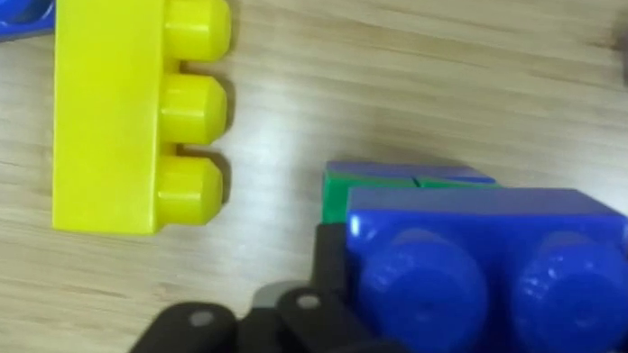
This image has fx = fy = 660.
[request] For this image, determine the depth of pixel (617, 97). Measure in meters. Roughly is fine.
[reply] about 0.27 m
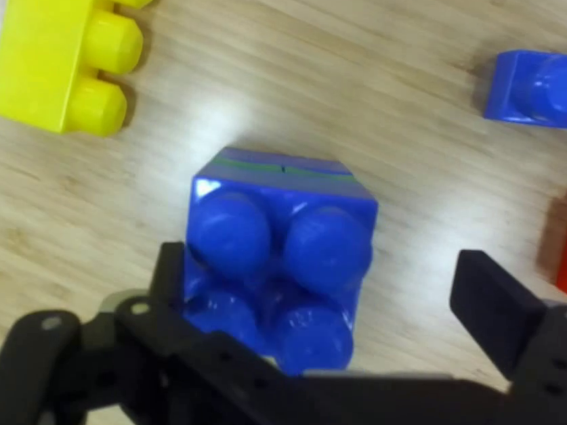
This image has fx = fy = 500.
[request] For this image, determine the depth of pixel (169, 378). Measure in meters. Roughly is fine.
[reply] about 0.09 m
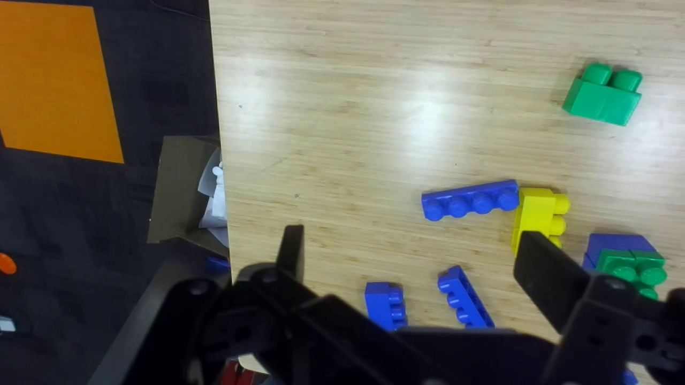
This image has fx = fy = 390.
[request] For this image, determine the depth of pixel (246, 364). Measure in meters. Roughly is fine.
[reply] about 0.85 m
